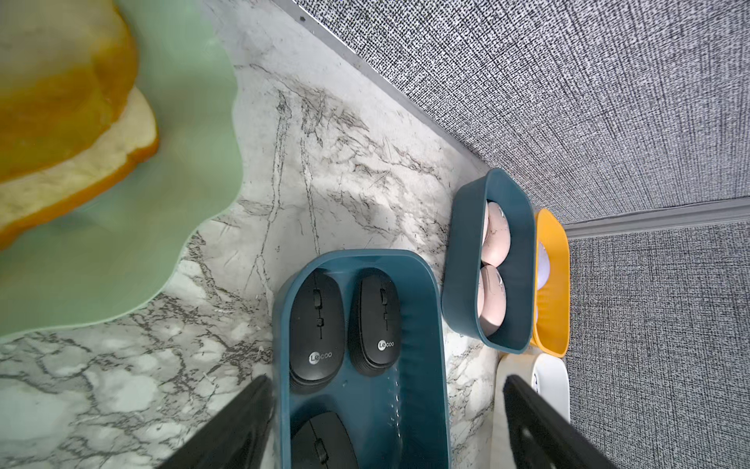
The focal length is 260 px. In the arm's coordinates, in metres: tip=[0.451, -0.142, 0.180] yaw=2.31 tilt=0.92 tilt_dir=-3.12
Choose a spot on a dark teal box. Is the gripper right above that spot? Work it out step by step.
Dark teal box: at (422, 365)
Spot straight below the gripper: (283, 344)
Gap right in the picture ≈ 0.155 m
Gap up in the picture ≈ -0.042 m
Picture right, in the arm's axes = (cos(yaw), sin(yaw)) = (cos(2.31), sin(2.31)) = (-0.674, 0.739)
Picture up, in the arm's axes = (-sin(yaw), cos(yaw)) = (-0.739, -0.674)
Move = gap right × picture right + gap up × picture up = 0.155 × (-0.674, 0.739) + (-0.042) × (-0.739, -0.674) = (-0.073, 0.143) m
Target = tip + move = (0.451, -0.142) + (-0.073, 0.143) = (0.378, 0.001) m
Distance to move = √((-0.073)² + 0.143²) = 0.161 m
Lined up (within 0.02 m)? 0.161 ≥ 0.02, so no
